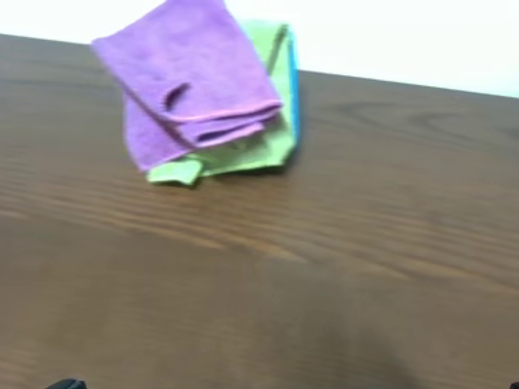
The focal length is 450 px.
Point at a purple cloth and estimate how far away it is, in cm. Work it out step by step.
Location: (181, 59)
Opposite edges: (123, 97), (254, 51)
Size in pixels = √((254 − 123)² + (97 − 51)²) = 139 px
Actual size ≈ 11.0 cm
Depth = focal length × actual size / size in pixels = 450 × 11.0 / 139 = 35.6 cm
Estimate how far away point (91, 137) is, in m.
0.438
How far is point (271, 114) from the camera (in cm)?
34.6
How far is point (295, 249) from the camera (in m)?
0.337
